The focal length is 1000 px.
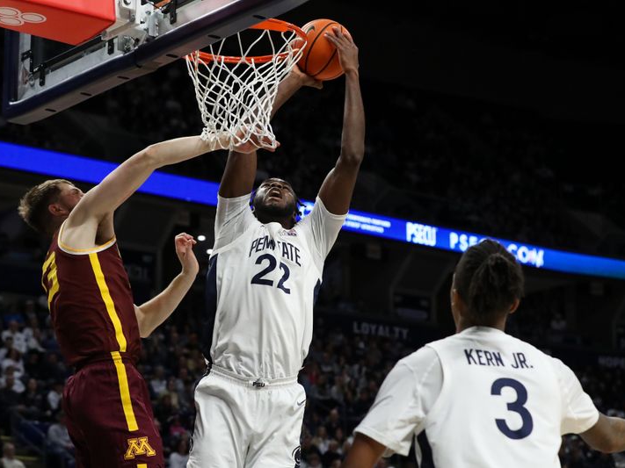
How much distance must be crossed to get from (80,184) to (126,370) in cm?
1253

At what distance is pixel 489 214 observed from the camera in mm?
22370

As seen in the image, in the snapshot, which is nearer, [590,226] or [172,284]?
[172,284]

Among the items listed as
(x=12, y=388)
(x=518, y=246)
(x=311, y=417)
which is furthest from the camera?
(x=518, y=246)

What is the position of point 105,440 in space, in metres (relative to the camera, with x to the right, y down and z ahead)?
(-0.78, 0.78, 3.76)

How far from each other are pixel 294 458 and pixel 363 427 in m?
1.75

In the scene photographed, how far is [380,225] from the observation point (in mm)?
19076

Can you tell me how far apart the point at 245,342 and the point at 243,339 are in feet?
0.06

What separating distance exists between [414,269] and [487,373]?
794 inches

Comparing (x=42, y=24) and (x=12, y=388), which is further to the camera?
(x=12, y=388)

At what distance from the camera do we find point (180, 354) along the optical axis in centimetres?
1471

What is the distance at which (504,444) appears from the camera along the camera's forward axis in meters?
2.73

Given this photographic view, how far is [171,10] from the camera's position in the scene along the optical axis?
4.45m

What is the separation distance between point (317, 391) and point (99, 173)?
4.88 m

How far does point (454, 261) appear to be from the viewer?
22652 mm

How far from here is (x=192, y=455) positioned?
4.28 metres

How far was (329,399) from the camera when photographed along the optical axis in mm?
15250

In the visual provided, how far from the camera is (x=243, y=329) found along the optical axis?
14.5ft

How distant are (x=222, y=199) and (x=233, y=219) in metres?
0.10

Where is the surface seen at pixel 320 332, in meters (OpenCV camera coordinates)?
(0.15, 1.85, 18.78)

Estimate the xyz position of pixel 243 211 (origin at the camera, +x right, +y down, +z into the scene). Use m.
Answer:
(-0.33, -0.11, 4.70)

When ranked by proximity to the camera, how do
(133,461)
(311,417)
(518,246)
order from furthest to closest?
(518,246)
(311,417)
(133,461)

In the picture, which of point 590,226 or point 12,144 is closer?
point 12,144
